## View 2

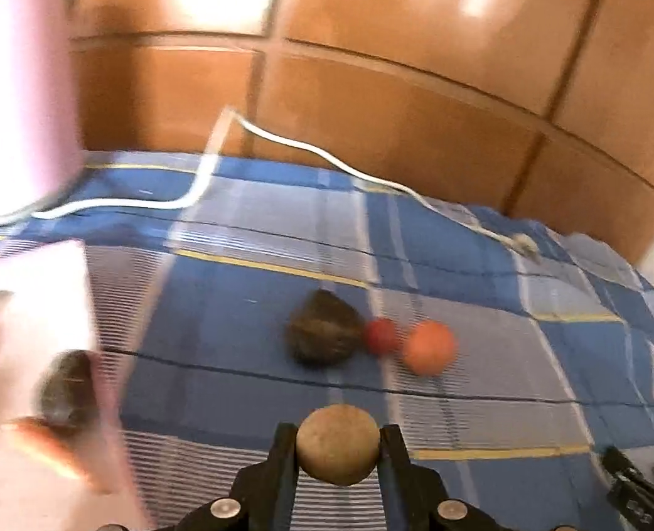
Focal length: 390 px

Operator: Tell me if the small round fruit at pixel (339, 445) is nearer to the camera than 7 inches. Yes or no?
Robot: yes
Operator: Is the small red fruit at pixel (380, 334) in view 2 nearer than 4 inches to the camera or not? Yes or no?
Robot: no
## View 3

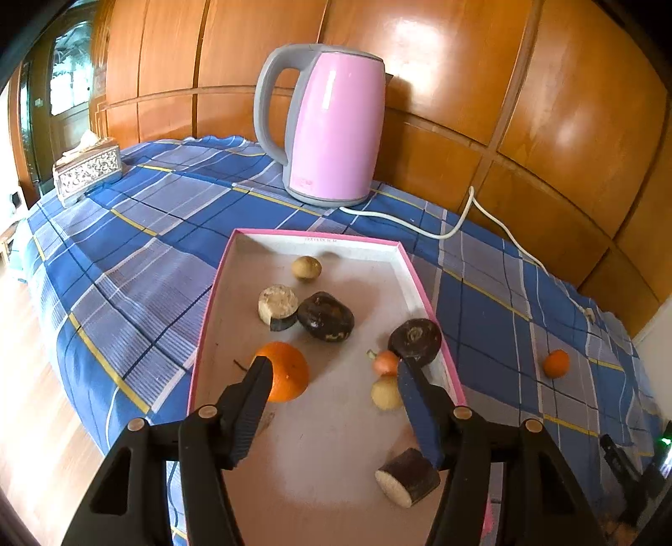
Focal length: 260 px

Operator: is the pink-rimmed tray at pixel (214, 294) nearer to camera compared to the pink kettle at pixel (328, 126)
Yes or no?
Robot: yes
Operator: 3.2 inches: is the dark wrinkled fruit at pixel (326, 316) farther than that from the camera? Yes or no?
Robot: yes
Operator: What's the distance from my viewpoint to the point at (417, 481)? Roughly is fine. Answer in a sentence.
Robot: In this image, the depth of the point at (417, 481) is roughly 5 inches.
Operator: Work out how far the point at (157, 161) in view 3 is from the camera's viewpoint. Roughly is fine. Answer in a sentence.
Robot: The depth of the point at (157, 161) in view 3 is 18 inches.
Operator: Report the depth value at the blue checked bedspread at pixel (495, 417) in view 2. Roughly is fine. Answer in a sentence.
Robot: The z-distance from the camera to the blue checked bedspread at pixel (495, 417) in view 2 is 9 inches.
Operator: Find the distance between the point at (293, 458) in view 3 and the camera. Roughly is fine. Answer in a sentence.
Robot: The point at (293, 458) in view 3 appears at a camera distance of 6 inches.
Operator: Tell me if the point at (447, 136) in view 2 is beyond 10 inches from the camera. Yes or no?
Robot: yes
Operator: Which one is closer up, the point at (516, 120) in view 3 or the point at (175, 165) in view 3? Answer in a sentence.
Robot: Of the point at (516, 120) in view 3 and the point at (175, 165) in view 3, the camera is closer to the point at (516, 120) in view 3.
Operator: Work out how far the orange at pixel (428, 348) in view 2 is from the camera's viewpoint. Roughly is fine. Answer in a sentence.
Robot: From the lens, the orange at pixel (428, 348) in view 2 is about 9 inches away.
